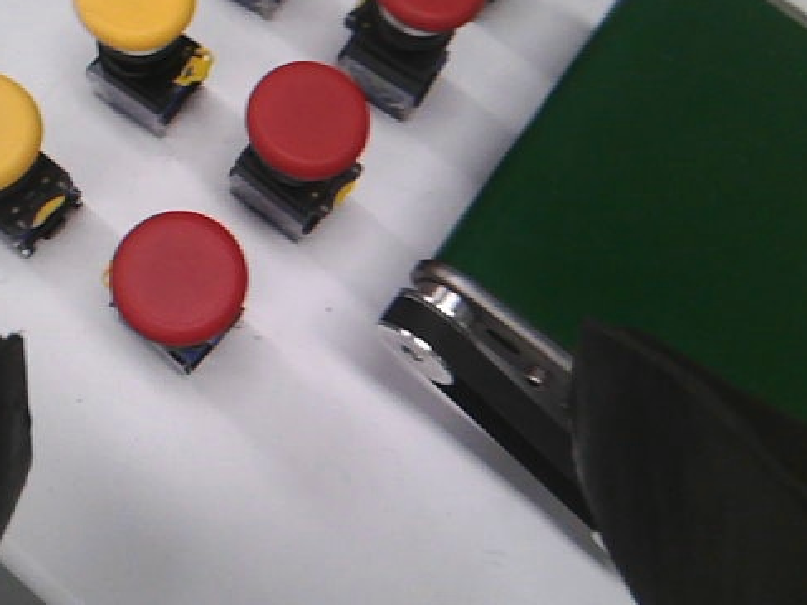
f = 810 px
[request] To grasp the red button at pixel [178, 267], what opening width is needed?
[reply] Approx. 3.7 cm
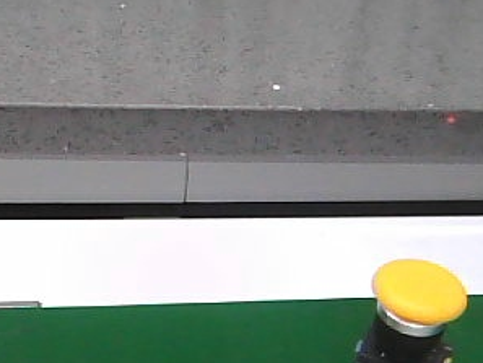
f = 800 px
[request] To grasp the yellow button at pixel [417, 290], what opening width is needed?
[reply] Approx. 3.7 cm
